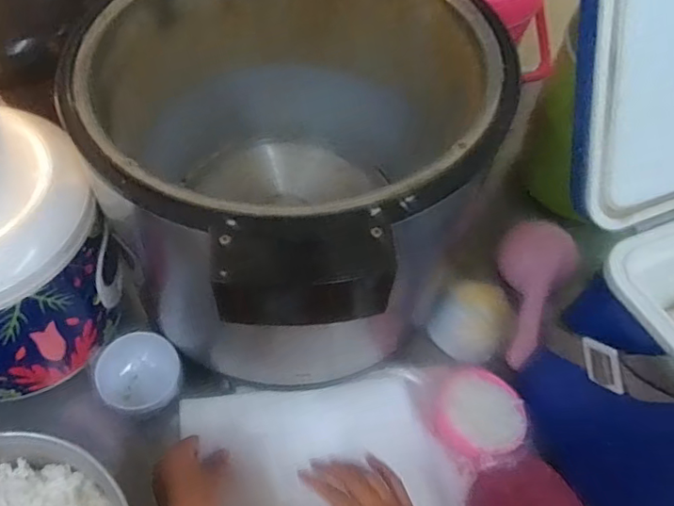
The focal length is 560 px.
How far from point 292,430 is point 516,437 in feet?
0.76

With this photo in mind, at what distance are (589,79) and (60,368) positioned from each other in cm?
54.9

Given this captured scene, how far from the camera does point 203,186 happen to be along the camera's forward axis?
683mm

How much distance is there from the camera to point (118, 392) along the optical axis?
1.951 feet

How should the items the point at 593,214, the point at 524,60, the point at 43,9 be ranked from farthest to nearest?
the point at 524,60
the point at 43,9
the point at 593,214

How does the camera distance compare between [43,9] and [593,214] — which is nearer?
[593,214]

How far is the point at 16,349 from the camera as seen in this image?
0.50 metres

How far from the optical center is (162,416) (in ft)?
1.97

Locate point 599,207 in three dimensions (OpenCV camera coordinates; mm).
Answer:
(199, -32, 462)

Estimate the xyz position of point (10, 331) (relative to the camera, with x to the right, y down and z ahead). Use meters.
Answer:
(-0.299, 0.072, 0.476)

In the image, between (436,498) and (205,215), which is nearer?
(205,215)

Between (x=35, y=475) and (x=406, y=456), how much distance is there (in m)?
0.37

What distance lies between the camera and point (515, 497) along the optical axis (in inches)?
22.42

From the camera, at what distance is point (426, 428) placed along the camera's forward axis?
598mm

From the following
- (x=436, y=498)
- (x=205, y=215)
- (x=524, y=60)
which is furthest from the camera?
(x=524, y=60)

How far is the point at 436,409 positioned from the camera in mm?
604

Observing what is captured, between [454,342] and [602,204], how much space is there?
0.867ft

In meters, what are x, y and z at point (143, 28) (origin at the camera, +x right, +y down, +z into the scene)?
(-0.190, -0.216, 0.542)

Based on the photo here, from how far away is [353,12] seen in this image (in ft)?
2.00

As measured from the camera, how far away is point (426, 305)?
0.65 m

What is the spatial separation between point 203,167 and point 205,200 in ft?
1.13

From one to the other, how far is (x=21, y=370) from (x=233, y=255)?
0.32 metres
